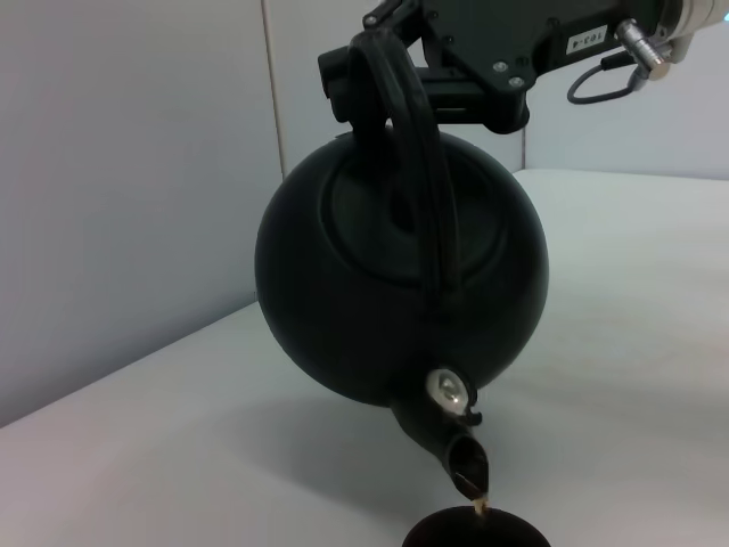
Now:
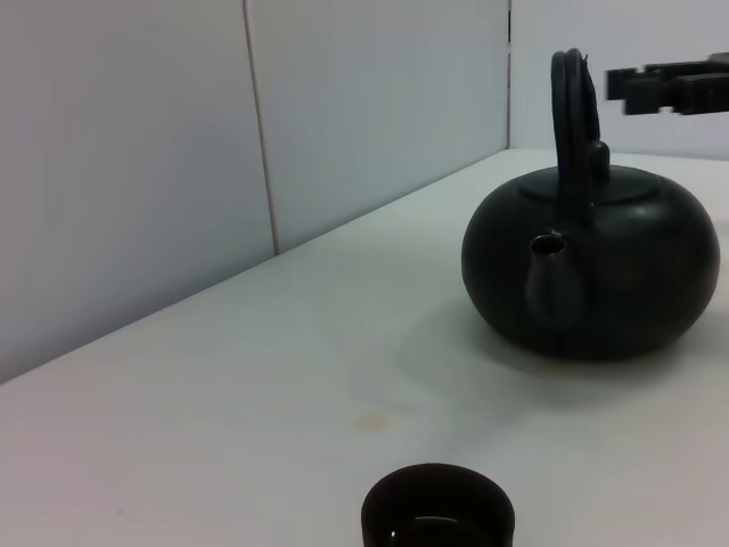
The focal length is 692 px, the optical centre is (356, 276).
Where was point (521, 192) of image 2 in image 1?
moved
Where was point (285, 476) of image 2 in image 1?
[315, 513]
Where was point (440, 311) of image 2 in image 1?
hidden
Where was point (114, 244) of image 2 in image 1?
[138, 273]
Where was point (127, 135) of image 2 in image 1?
[151, 164]
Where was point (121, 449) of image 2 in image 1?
[149, 483]
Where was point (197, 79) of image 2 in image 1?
[220, 108]
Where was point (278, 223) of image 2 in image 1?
hidden
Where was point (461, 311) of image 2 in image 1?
hidden
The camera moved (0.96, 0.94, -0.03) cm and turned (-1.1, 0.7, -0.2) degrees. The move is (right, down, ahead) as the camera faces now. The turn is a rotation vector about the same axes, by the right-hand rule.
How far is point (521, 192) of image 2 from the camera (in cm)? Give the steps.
Same point in image 1: it moved, so can't triangulate
Depth by eye ~ 37.5 cm
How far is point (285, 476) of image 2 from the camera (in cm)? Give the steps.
Same point in image 1: (315, 513)
Lens distortion: small
With the camera's turn undone = (315, 513) rotated by (1.1, -0.7, 0.2) degrees = (306, 498)
Parallax in y = 498 - 476 = 22 px
Pixels from centre = 498 - 276 = 222 px
Depth = (focal length * move down - pixels from centre * move ahead) / parallax = (692 * 0.94 - 222 * (-0.03)) / 22 = (650.48 - (-6.66)) / 22 = 657.14 / 22 = 29.9 cm
